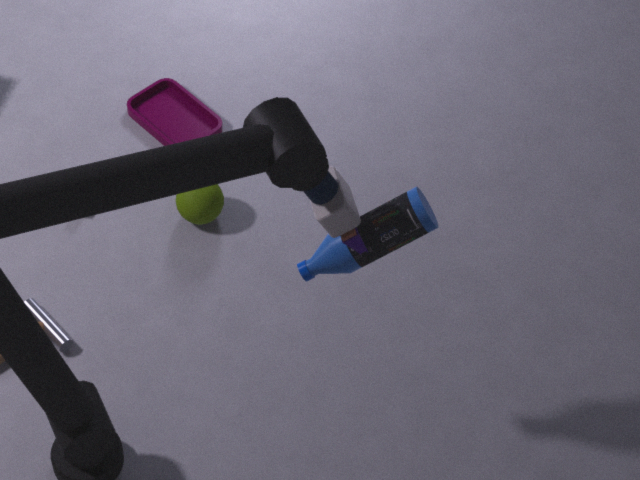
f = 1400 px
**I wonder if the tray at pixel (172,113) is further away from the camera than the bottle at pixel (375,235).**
yes

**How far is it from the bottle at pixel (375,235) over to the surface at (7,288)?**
Estimated: 0.54 metres.

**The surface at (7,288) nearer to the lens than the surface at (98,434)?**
yes

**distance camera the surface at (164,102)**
2.65 metres.

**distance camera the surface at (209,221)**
Roughly 2.44 metres from the viewpoint.

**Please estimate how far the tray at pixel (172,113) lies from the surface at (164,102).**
Straight line: 0.03 metres.

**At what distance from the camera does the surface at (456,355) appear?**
That's 2.31 metres.

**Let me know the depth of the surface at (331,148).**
Its depth is about 2.59 metres.

